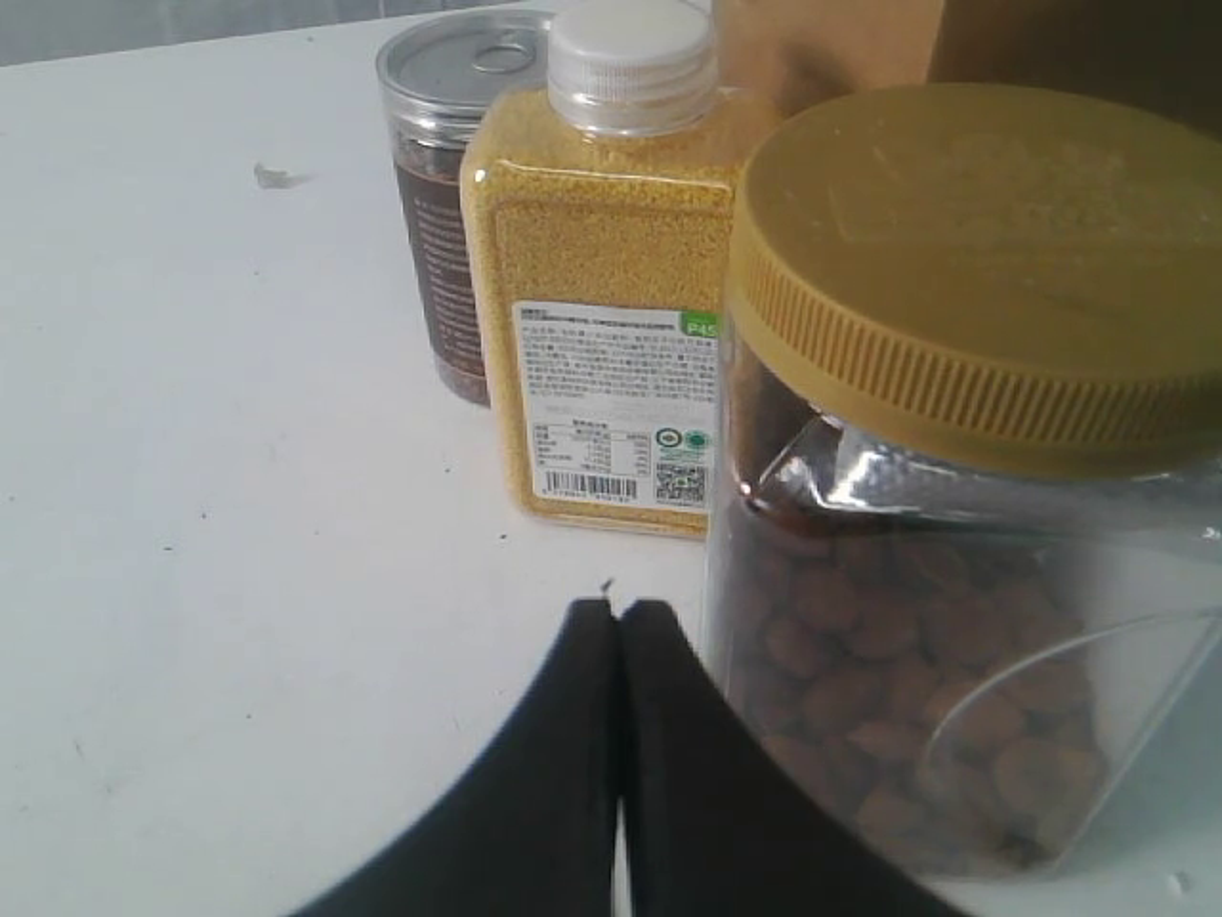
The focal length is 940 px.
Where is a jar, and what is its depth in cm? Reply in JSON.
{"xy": [955, 574], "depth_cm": 15.3}
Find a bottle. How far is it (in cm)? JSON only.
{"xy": [602, 325], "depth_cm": 24.5}
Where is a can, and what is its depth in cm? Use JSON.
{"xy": [438, 211], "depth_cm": 29.9}
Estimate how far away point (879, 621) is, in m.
0.164
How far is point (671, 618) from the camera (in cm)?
10.8
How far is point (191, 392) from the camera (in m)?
0.368
